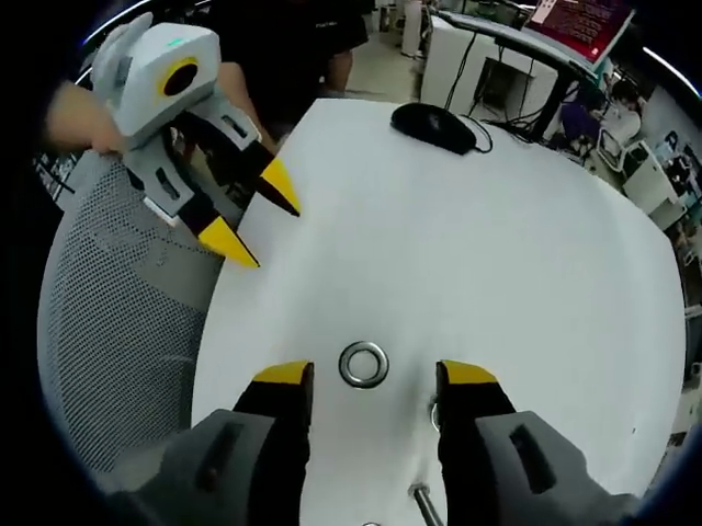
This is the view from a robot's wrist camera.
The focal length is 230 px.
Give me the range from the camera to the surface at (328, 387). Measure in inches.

5.9 inches

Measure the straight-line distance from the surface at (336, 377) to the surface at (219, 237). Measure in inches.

5.0 inches

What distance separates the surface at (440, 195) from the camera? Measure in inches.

8.7 inches

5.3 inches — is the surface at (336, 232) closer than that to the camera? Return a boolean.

false

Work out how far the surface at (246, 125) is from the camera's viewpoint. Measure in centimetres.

13.7 centimetres

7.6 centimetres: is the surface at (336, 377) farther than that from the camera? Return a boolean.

true

